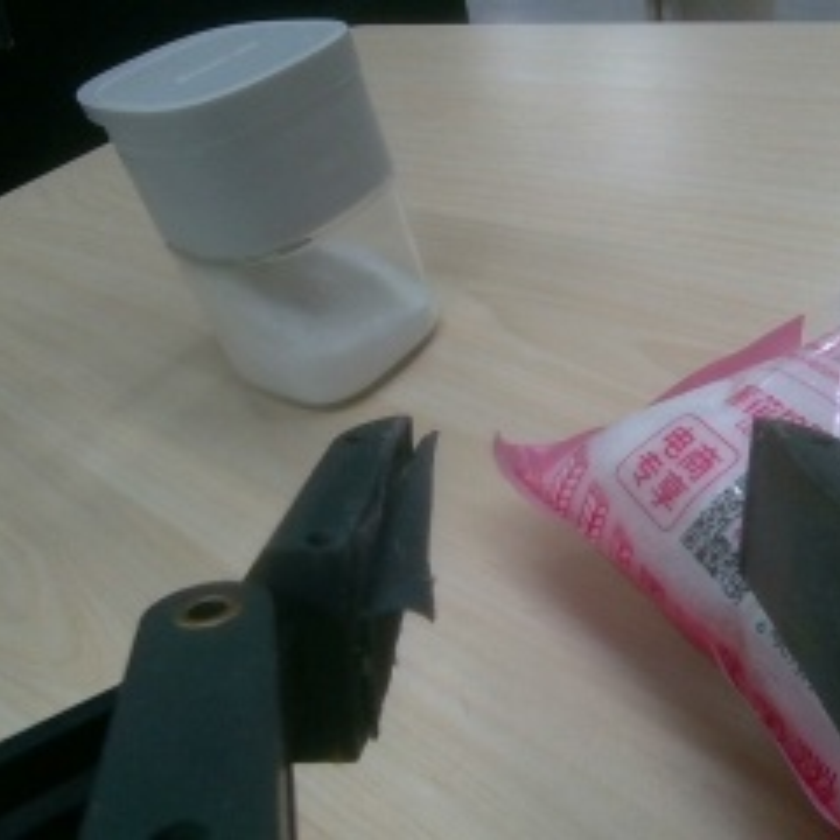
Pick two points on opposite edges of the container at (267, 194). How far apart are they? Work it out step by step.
Physical size ≈ 7.8 cm
Edges: (178, 260), (388, 155)
Apparent size = √((388 − 178)² + (260 − 155)²) = 235 px
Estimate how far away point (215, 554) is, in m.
0.239
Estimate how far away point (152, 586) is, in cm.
23.4
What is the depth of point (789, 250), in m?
0.300
